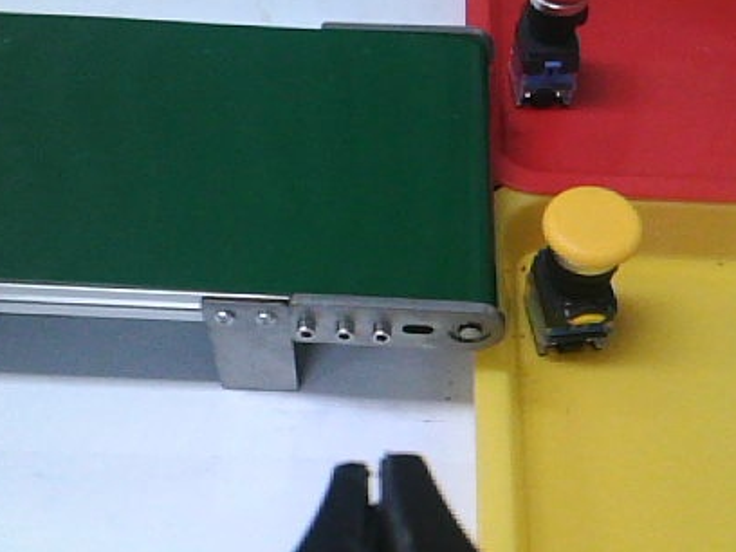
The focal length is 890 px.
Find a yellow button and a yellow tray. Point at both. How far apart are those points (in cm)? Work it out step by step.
Yellow button: at (592, 230), depth ≈ 33.5 cm
Yellow tray: at (717, 495), depth ≈ 35.5 cm
Offset in the image plane ≈ 11.7 cm
Depth offset = 35.5 - 33.5 = 2.0 cm
Distance = √(offset in the image plane² + depth offset²) = √(11.7² + 2.0²) = 11.9 cm
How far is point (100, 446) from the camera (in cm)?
36.8
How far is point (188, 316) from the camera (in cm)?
33.7
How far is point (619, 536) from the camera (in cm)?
34.5
